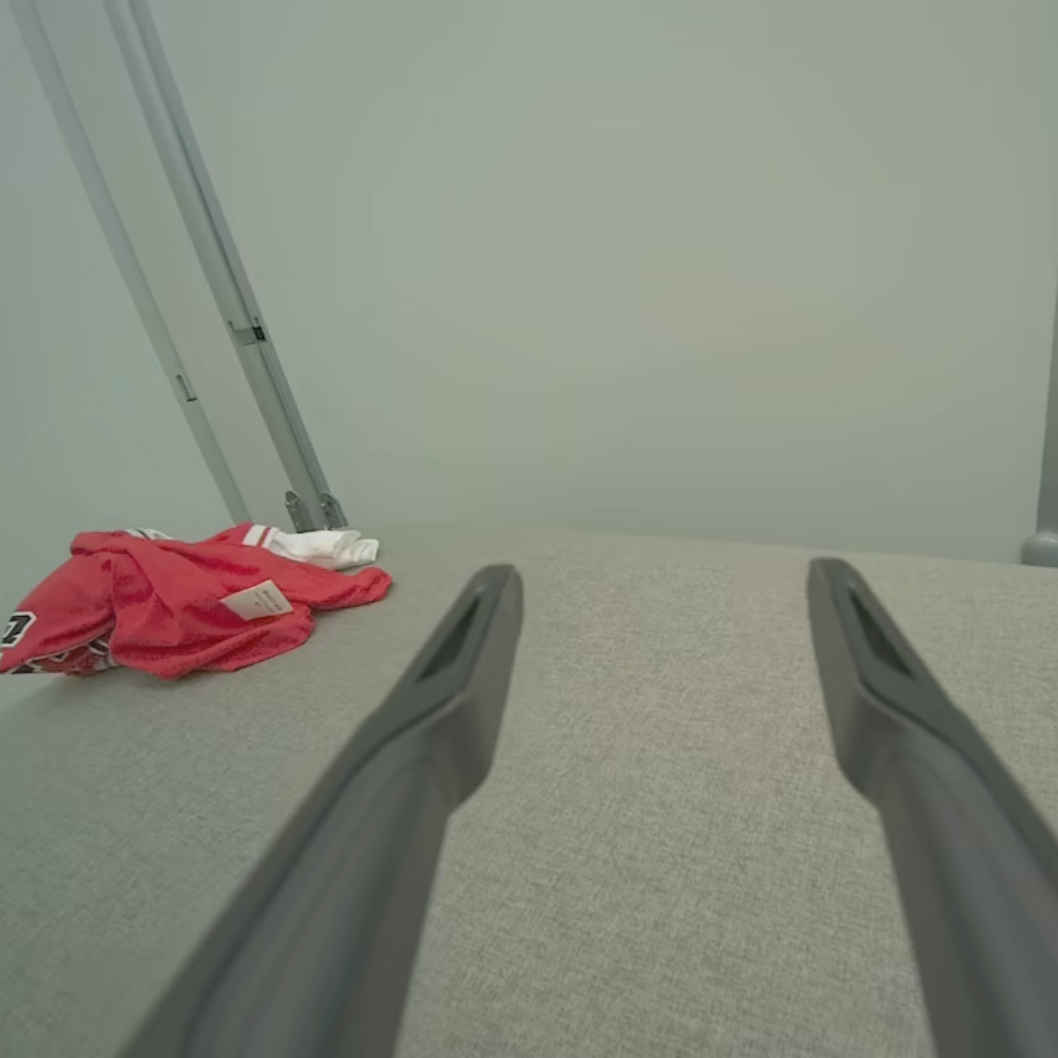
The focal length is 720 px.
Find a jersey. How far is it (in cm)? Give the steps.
Position in the image: (157, 607)
Opposite edges: (18, 610), (385, 593)
Size in the image = sqrt((385 - 18)^2 + (610 - 593)^2) = 367 px
Real size: about 22.4 cm
Distance from the camera = focal length * real size / size in the image = 720 * 22.4 / 367 = 43.9 cm
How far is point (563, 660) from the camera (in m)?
0.380
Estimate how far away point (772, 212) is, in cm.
65.1
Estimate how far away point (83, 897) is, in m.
0.299
